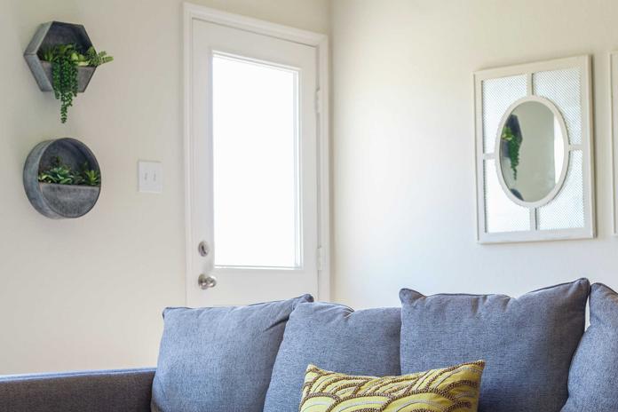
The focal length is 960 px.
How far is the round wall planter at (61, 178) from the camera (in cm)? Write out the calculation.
Edge pixels: (61, 137), (61, 219)
True span ≈ 31.3 cm
Span in the image = 219 - 137 = 82 px
Depth = focal length * true span / span in the image = 960 * 31.3 / 82 = 366.4 cm
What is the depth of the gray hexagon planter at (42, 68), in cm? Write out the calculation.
Edge pixels: (28, 68), (96, 68)
True span ≈ 25.9 cm
Span in the image = 96 - 28 = 68 px
Depth = focal length * true span / span in the image = 960 * 25.9 / 68 = 365.6 cm
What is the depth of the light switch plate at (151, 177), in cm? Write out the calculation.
Edge pixels: (150, 160), (150, 193)
True span ≈ 14.0 cm
Span in the image = 193 - 160 = 33 px
Depth = focal length * true span / span in the image = 960 * 14.0 / 33 = 407.3 cm
